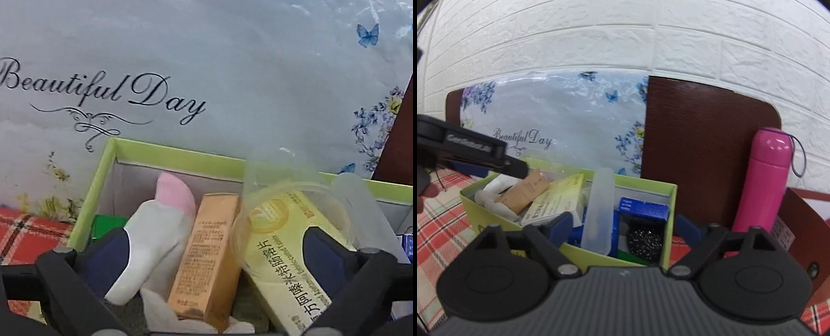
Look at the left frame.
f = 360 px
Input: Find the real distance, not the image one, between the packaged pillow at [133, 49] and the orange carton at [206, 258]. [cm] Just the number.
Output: 14.7
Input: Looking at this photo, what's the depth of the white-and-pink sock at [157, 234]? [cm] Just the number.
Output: 19.9
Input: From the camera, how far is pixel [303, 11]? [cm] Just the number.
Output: 22.2
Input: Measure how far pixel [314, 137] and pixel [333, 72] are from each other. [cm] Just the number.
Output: 5.5
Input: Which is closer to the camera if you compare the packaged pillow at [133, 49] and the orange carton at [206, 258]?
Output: orange carton
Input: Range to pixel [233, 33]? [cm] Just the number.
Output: 23.1
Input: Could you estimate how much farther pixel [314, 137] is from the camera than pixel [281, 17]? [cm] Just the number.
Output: 5.1
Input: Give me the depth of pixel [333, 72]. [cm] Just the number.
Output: 24.5
